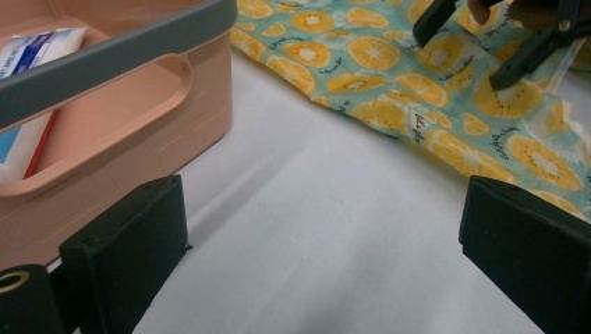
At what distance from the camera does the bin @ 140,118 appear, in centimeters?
14.0 centimeters
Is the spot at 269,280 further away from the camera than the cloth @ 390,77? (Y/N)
N
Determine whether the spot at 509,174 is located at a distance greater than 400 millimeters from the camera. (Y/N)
N
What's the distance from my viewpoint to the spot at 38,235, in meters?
0.128 meters
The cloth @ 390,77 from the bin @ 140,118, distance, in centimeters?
20.5 centimeters
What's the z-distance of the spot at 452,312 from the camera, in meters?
0.144 meters
